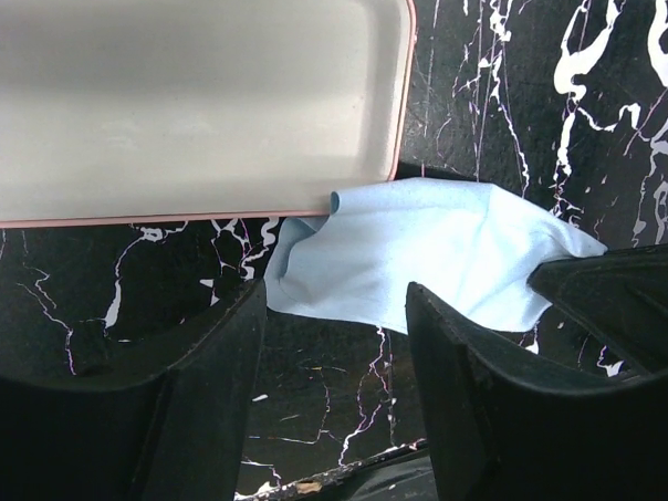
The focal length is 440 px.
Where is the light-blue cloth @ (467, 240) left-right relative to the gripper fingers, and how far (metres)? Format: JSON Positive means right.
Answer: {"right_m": 0.05}
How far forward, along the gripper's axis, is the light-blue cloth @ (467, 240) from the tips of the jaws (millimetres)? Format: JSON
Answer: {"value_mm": 26}
